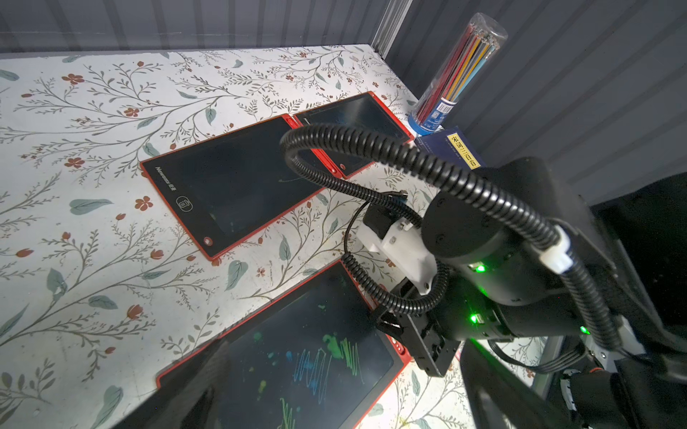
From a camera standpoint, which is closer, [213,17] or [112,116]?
[112,116]

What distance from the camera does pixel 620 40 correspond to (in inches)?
15.48

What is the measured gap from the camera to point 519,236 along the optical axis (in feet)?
0.342

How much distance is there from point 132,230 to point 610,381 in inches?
23.59

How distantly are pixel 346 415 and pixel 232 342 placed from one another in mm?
133

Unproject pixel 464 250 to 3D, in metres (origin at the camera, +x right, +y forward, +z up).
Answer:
(0.057, 0.113, -0.016)

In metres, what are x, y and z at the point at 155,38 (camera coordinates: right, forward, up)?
(-0.302, 0.387, 0.266)

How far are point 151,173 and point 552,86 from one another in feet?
2.261

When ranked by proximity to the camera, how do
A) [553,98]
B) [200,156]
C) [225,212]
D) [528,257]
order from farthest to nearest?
[553,98]
[200,156]
[225,212]
[528,257]

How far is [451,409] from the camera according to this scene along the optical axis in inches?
11.13

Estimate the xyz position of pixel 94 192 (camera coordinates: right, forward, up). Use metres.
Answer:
(-0.260, 0.251, 0.021)

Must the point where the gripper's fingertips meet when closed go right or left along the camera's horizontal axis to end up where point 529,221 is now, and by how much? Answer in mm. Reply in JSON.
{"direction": "right", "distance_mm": 68}

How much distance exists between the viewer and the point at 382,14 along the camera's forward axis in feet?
2.088

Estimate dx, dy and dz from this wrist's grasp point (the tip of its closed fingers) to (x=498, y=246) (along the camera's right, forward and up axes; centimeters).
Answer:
(6.8, 1.0, 3.7)

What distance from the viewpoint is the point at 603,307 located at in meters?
0.102

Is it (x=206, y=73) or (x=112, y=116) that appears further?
(x=206, y=73)

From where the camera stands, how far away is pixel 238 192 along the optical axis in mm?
308

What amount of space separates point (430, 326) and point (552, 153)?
1.727 ft

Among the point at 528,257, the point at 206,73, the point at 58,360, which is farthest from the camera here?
the point at 206,73

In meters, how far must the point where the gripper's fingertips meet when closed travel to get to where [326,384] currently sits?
0.190

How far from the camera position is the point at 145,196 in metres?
0.269

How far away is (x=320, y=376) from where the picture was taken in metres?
0.249

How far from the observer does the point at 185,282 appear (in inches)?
9.65

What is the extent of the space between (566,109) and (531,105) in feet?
0.195

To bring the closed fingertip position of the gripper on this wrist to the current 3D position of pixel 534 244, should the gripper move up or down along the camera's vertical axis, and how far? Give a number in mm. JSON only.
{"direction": "up", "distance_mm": 39}

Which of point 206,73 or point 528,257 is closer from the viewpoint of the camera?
point 528,257

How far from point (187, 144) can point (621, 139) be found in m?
0.714
